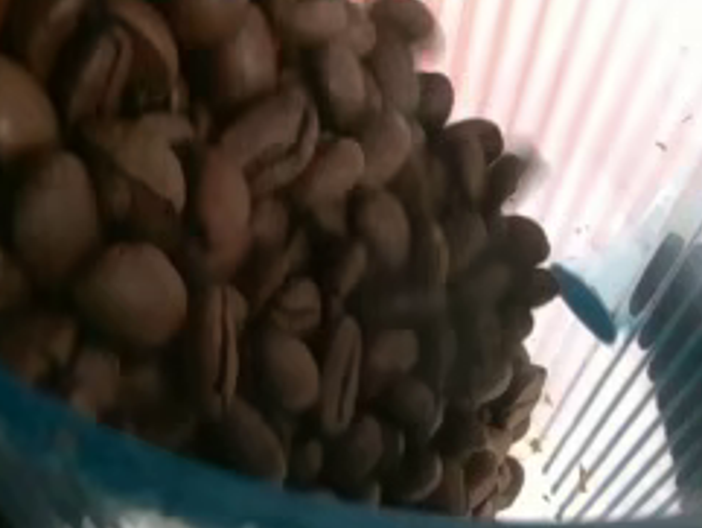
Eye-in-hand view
Prompt: What distance separates the spot at pixel (688, 1) from the camera in centimeters?
Response: 12.6

Prompt: What distance separates the spot at pixel (231, 112) from the camera in centimeters?
Response: 10.5

Prompt: What distance separates the spot at pixel (645, 83) from the camera in centimeters?
Response: 13.3

Prompt: What distance separates the spot at pixel (362, 293) from the camera in centimeters?
Response: 10.9

